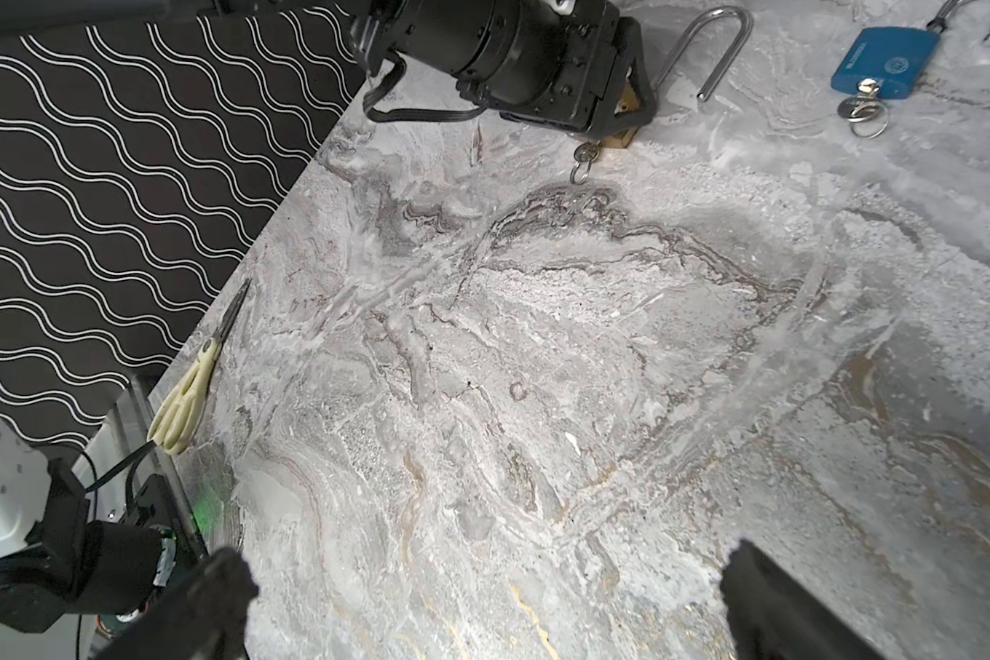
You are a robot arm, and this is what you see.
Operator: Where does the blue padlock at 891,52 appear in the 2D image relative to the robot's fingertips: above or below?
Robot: above
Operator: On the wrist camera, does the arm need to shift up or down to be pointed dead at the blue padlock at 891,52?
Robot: up
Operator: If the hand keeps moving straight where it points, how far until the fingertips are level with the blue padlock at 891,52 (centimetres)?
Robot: 23.3
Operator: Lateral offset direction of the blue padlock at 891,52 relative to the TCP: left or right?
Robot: right
